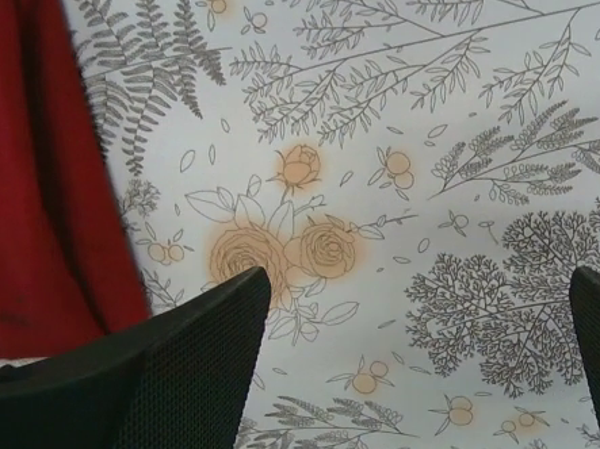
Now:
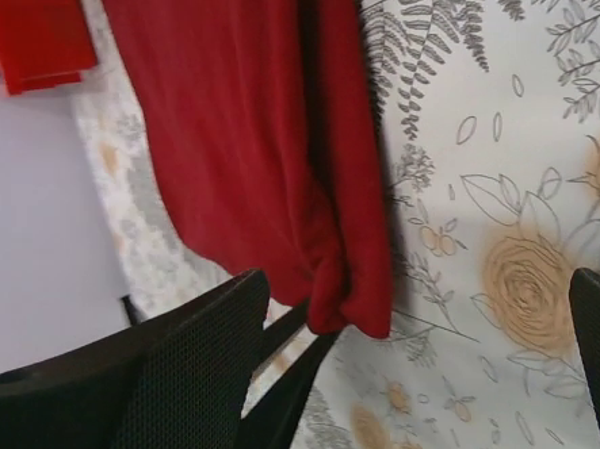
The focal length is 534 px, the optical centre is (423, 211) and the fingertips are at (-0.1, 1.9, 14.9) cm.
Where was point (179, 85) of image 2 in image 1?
out of view
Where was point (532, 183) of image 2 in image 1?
[242, 187]
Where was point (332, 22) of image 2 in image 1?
[58, 86]
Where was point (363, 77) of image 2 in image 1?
[89, 131]
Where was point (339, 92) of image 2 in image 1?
[68, 141]
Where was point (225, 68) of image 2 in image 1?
out of view
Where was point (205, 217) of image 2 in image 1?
out of view
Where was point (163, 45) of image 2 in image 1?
out of view
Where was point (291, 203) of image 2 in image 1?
[26, 242]
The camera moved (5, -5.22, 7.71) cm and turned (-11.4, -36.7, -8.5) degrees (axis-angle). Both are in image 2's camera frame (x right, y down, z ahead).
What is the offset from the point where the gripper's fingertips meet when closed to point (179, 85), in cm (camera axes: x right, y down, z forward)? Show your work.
In image 1: out of view, so can't triangulate
Depth by eye: about 28.5 cm
Right of the camera = (x - centre x) * depth / focal length = (179 - 423) * 28.5 / 534 = -13.0 cm
Down from the camera = (y - centre y) * depth / focal length = (85 - 211) * 28.5 / 534 = -6.7 cm
From the fingertips = (right, down, depth) - fingertips = (-13.0, -6.7, 28.5) - (-0.1, 1.9, 14.9) = (-12.9, -8.6, 13.6) cm
Would the fingertips close on that exact spot? no
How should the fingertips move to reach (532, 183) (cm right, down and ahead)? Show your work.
In image 1: (242, 187)
Lens distortion: small
With the camera's turn undone = (242, 187) rotated by (11.4, 36.7, 8.5) degrees = (611, 74)
Shift in y = 74 - 183 = -109 px
Pixels from centre = 74 - 211 = -137 px
Depth = (focal length * move down - pixels from centre * move ahead) / shift = (534 * (-5.22) - (-137) * 7.71) / (-109) = (-2787.48 - (-1056.27)) / (-109) = -1731.21 / (-109) = 15.9 cm
Right of the camera = (x - centre x) * depth / focal length = (532 - 423) * 15.9 / 534 = 3.2 cm
Down from the camera = (y - centre y) * depth / focal length = (183 - 211) * 15.9 / 534 = -0.8 cm
From the fingertips = (right, down, depth) - fingertips = (3.2, -0.8, 15.9) - (-0.1, 1.9, 14.9) = (3.3, -2.7, 1.0) cm
Would the fingertips close on that exact spot? no
